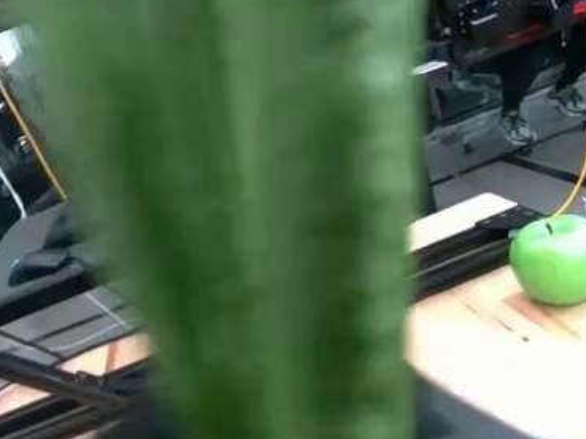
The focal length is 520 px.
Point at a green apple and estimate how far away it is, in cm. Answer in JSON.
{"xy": [562, 260], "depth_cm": 45.1}
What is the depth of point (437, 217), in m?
0.71
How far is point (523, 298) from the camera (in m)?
0.50
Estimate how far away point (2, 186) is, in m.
3.44
